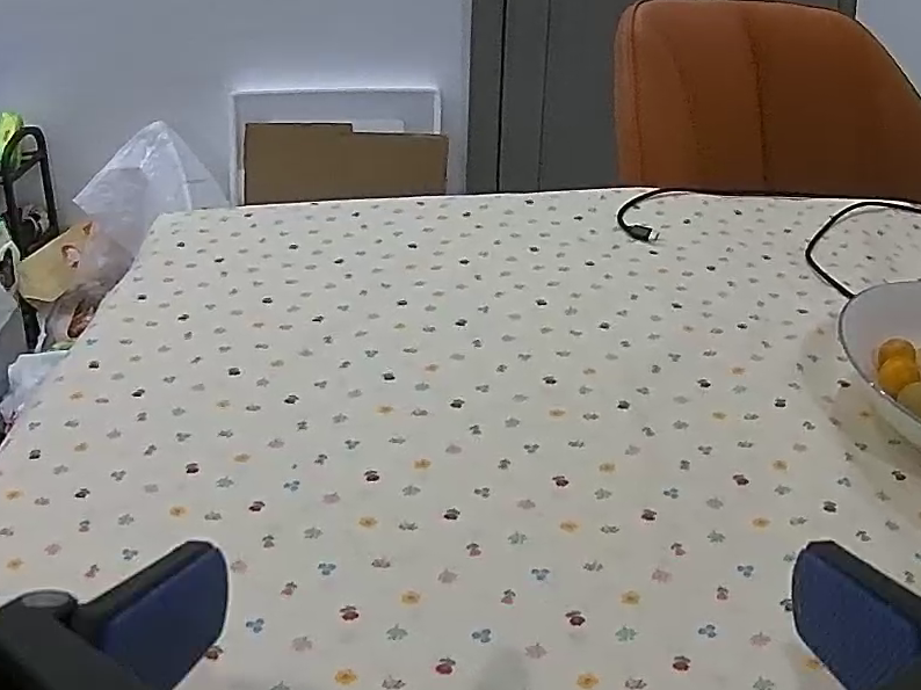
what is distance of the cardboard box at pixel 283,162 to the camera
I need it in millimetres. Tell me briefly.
1835 millimetres from the camera.
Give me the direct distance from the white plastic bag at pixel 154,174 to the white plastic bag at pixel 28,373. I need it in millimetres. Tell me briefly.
Close to 489 millimetres.
